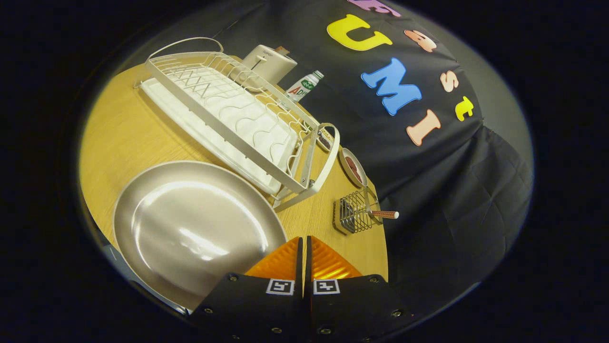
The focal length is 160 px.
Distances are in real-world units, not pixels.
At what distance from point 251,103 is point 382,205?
1067 mm

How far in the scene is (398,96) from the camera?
651 mm

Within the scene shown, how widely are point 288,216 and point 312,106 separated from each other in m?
0.71

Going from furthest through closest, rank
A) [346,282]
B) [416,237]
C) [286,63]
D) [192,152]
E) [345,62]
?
1. [416,237]
2. [345,62]
3. [286,63]
4. [192,152]
5. [346,282]

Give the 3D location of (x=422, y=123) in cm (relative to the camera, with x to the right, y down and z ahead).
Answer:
(71.0, -39.0, 72.5)

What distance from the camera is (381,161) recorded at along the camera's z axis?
0.93 meters

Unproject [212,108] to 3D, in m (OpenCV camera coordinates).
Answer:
(-0.179, -0.149, 0.226)

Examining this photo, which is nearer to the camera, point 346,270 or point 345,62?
point 346,270

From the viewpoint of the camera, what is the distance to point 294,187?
0.18 meters

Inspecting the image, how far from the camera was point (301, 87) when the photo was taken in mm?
403

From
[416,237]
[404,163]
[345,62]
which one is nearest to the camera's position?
[345,62]

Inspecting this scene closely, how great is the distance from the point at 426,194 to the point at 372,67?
3.138 feet

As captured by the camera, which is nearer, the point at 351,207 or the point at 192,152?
the point at 192,152

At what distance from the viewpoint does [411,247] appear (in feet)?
2.39

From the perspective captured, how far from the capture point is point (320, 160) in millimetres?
473

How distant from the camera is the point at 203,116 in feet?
0.43

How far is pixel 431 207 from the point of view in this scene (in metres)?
0.78

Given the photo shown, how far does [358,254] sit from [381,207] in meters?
0.81

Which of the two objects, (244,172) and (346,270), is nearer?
(346,270)

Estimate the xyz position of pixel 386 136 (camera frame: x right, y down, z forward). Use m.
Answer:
(0.463, -0.281, 0.819)

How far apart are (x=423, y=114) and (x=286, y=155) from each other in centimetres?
92.3

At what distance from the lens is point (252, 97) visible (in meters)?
0.35

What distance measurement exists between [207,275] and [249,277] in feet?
0.28
